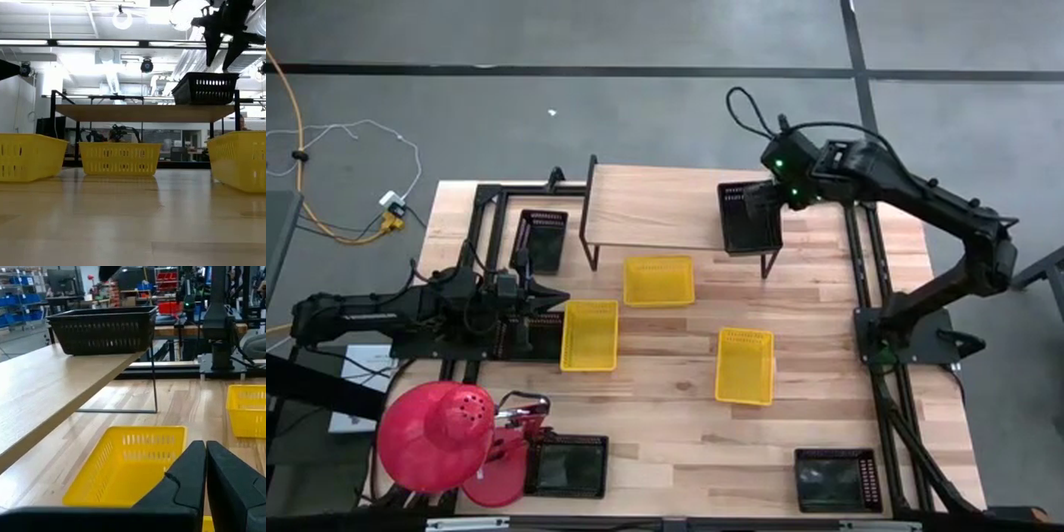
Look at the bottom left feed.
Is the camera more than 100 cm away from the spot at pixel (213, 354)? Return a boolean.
false
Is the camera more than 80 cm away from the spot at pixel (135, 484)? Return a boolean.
false
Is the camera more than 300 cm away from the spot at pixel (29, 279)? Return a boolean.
true
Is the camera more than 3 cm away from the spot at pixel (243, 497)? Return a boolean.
true
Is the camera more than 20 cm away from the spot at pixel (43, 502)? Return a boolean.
true
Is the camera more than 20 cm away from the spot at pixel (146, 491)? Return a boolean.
true
